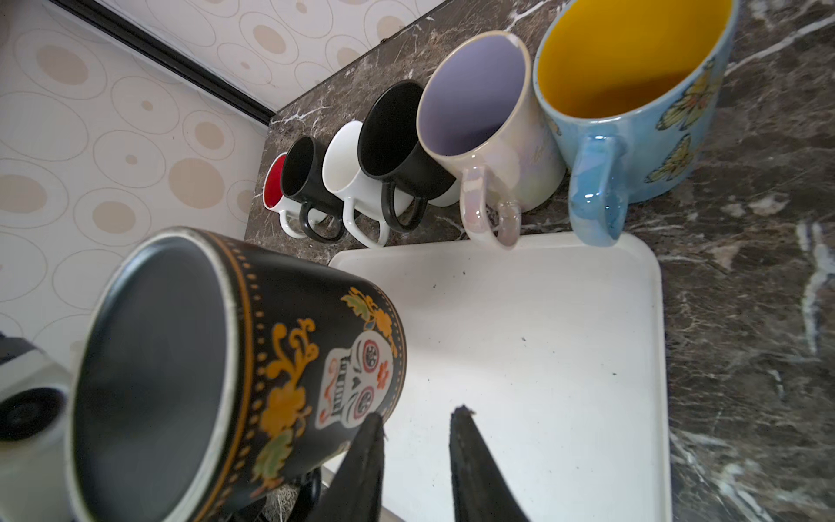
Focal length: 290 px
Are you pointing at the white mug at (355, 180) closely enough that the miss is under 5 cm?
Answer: no
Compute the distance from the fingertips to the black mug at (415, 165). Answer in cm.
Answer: approx. 20.3 cm
